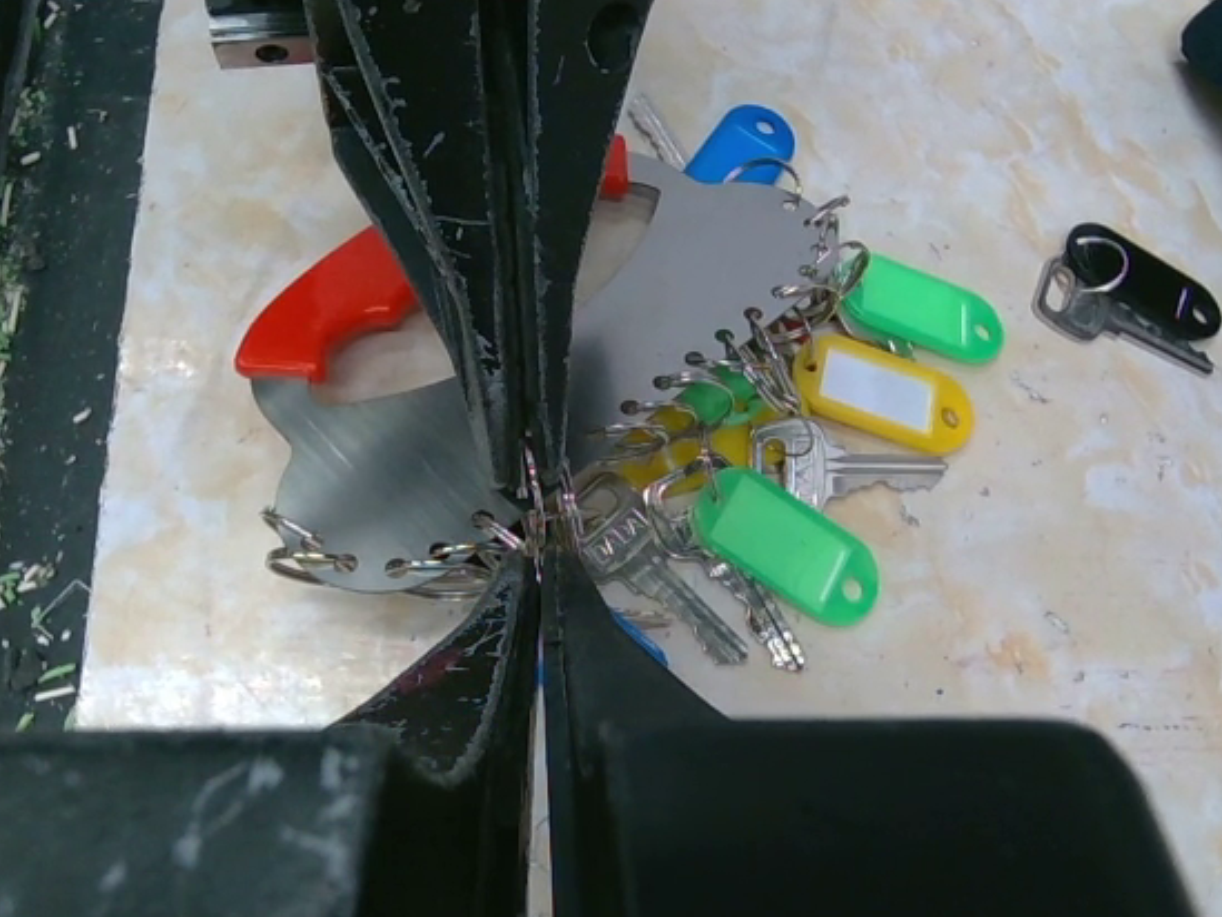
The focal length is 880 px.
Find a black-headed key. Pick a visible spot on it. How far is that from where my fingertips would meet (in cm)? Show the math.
Where the fingertips would meet: at (547, 573), depth ≈ 14.9 cm
Black-headed key: at (1131, 292), depth ≈ 24.0 cm
Ahead = object depth - fingertip depth = 24.0 - 14.9 = 9.1 cm
Right of the fingertips ≈ 16.0 cm
Down from the fingertips ≈ -6.5 cm
Distance = sqrt(ahead^2 + right^2 + down^2) = sqrt(9.1^2 + 16.0^2 + (-6.5)^2) = 19.5 cm
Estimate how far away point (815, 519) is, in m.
0.20
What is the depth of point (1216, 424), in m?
0.23
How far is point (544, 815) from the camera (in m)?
0.08
